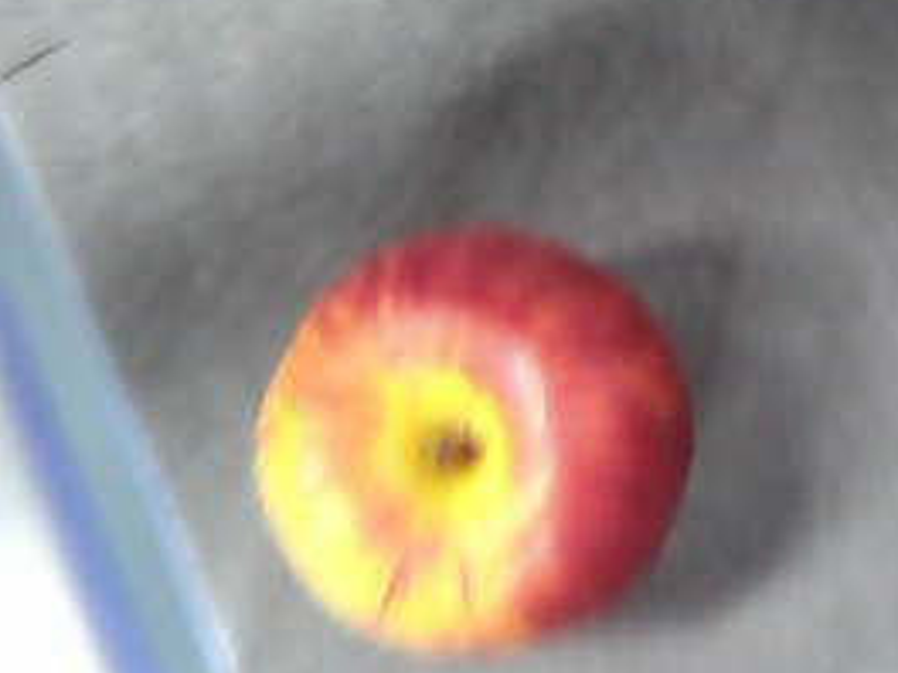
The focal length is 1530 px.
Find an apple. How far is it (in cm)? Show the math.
Pixel: (471, 423)
Edges: (276, 536), (668, 340)
Span in pixels = √((668 - 276)² + (536 - 340)²) = 438 px
Real span ≈ 7.5 cm
Depth = focal length · real span / span in pixels = 1530 · 7.5 / 438 = 26.2 cm
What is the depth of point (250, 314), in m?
0.336
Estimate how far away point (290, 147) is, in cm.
34.2
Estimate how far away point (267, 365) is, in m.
0.333
